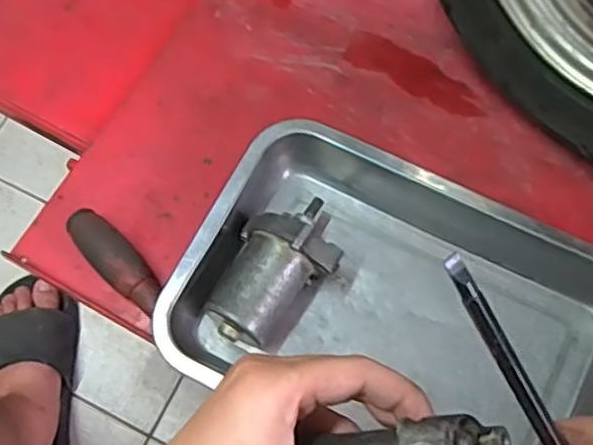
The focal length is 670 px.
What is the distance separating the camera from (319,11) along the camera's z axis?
2.007ft

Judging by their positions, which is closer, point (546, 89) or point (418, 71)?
point (546, 89)

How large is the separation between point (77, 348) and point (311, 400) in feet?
1.962

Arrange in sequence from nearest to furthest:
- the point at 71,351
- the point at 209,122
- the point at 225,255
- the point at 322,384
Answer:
the point at 322,384 → the point at 225,255 → the point at 209,122 → the point at 71,351

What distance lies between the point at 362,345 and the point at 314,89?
0.223 m

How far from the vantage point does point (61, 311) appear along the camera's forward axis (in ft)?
2.580

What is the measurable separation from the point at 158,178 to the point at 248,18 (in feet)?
0.569

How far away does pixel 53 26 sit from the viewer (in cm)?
59.6

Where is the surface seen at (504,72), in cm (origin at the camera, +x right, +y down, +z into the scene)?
(15.8, -11.4, 54.2)

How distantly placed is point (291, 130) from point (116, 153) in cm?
14.8

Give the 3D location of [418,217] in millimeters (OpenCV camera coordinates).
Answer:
(92, -3, 526)

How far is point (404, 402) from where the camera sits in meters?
0.277

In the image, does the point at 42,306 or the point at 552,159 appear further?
the point at 42,306

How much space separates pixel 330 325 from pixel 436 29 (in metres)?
0.283

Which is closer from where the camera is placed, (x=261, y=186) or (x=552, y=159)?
(x=261, y=186)

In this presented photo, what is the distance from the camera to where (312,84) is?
58.3 centimetres

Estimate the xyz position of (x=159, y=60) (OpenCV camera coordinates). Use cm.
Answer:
(-11.8, -13.8, 57.8)

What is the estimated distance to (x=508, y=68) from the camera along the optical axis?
1.761 feet

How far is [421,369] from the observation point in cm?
48.3

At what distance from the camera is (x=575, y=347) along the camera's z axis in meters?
0.501

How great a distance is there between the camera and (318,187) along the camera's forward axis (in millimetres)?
533

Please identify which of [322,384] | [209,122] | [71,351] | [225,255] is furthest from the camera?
[71,351]

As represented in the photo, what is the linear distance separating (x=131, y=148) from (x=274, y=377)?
33.7 cm
